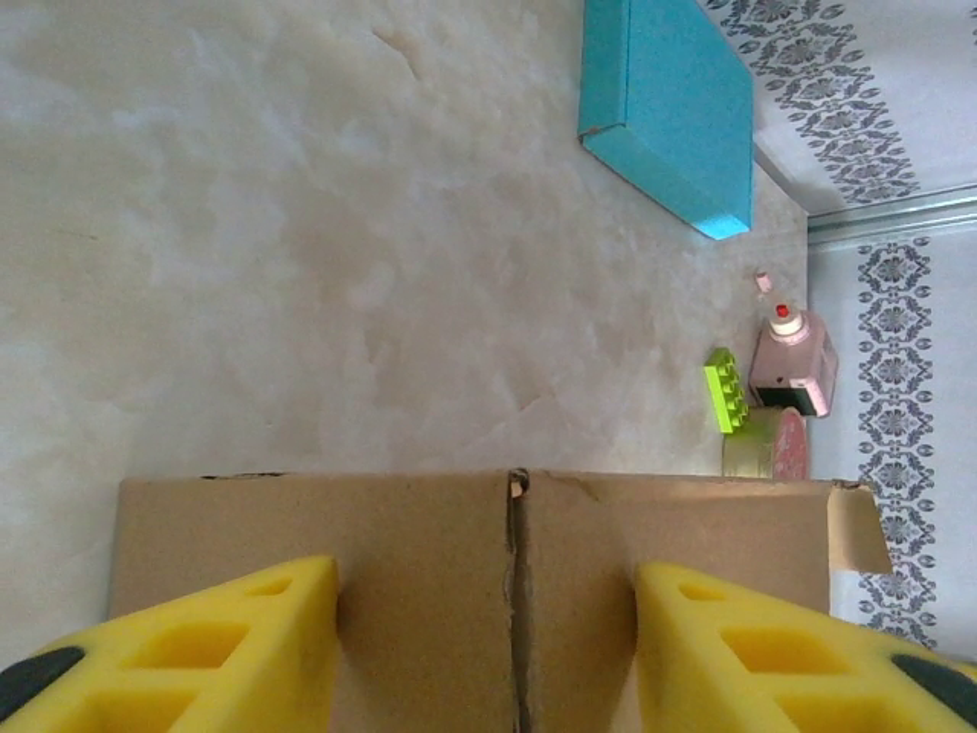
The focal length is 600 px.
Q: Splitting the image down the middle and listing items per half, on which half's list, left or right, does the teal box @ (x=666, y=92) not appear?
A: Left.
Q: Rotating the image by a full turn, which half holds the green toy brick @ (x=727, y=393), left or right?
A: Right.
